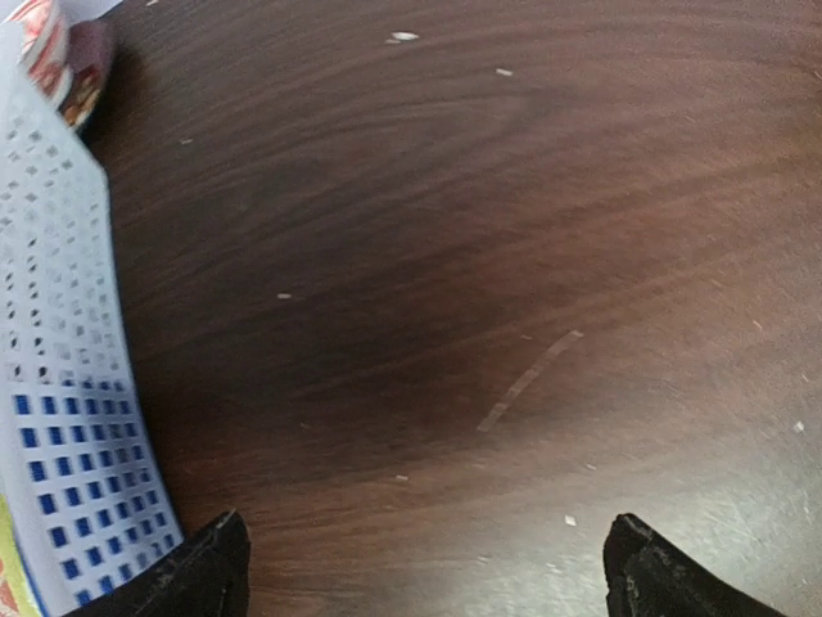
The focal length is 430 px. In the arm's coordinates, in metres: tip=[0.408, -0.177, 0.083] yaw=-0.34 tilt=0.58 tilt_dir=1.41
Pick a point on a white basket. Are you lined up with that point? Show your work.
White basket: at (95, 521)
Going straight down, the gripper lands at: (447, 480)
Error right in the image: about -0.130 m
Error up in the image: about -0.020 m
Image right, in the arm's axes = (cos(yaw), sin(yaw)) = (cos(-0.34), sin(-0.34)) = (0.943, -0.333)
Image up, in the arm's axes = (-sin(yaw), cos(yaw)) = (0.333, 0.943)
Move = error right * image right + error up * image up = -0.130 * (0.943, -0.333) + (-0.020) * (0.333, 0.943) = (-0.129, 0.024) m
Target = tip + move = (0.408, -0.177) + (-0.129, 0.024) = (0.279, -0.153) m
Length of the move = sqrt((-0.129)^2 + 0.024^2) = 0.131 m
Lined up (within 0.02 m)? 0.131 >= 0.02, so no
